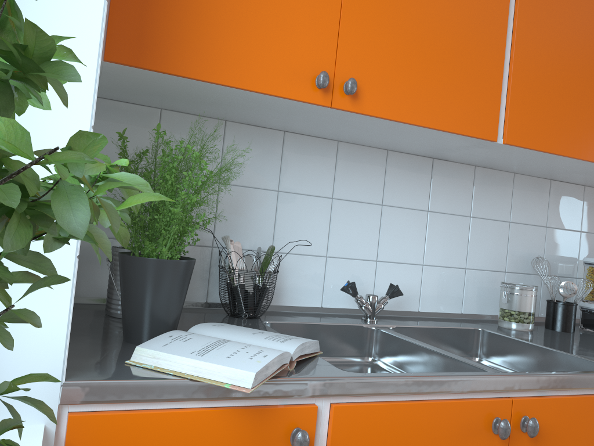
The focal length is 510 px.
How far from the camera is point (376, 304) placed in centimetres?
155

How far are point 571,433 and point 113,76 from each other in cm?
127

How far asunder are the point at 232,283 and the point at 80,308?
381 mm

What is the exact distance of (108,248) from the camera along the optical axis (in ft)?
0.74

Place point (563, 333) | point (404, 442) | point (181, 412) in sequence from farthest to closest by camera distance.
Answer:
point (563, 333) > point (404, 442) > point (181, 412)

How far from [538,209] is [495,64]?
30.8 inches

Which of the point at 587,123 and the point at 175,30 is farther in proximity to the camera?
the point at 587,123

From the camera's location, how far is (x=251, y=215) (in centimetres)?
154

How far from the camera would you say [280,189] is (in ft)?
5.15

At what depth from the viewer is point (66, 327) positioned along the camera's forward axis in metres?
0.73

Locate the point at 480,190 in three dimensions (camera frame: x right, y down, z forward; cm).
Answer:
(72, -10, 186)

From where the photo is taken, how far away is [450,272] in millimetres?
1815

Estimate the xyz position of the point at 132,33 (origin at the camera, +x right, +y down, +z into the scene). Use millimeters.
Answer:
(-306, -376, 1056)

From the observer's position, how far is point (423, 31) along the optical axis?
1325 mm

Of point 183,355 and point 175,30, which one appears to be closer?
point 183,355

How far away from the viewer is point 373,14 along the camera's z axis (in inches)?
50.0

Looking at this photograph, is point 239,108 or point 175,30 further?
point 239,108

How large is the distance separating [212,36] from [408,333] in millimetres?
1009

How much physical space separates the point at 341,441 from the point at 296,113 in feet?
2.59

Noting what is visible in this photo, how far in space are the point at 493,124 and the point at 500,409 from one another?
76 cm

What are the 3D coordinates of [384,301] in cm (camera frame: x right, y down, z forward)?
(31, 26, 156)

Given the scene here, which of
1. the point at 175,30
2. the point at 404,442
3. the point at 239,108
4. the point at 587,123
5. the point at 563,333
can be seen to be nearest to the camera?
the point at 404,442

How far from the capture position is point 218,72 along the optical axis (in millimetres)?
1124
